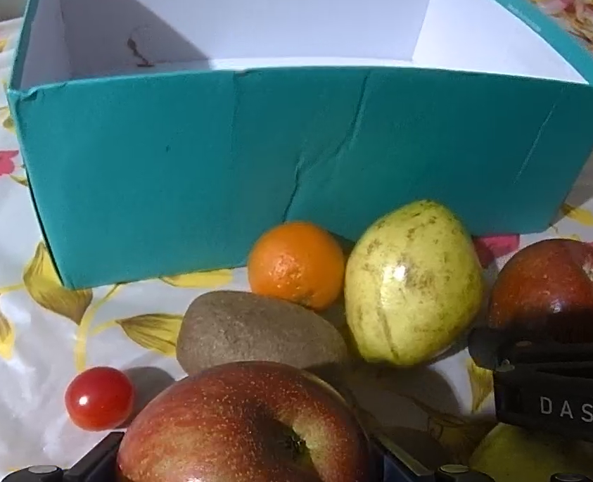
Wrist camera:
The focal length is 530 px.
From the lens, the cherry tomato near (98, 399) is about 17.8 centimeters away.
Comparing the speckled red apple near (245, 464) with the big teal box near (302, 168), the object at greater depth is the big teal box.
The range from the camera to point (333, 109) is 19.5 centimeters.
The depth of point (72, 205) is 19.3 centimeters.
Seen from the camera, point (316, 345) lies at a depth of 19.3 centimeters.
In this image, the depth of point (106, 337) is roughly 21.5 centimeters.
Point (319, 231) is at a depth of 22.5 centimeters.
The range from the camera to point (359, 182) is 23.1 centimeters.
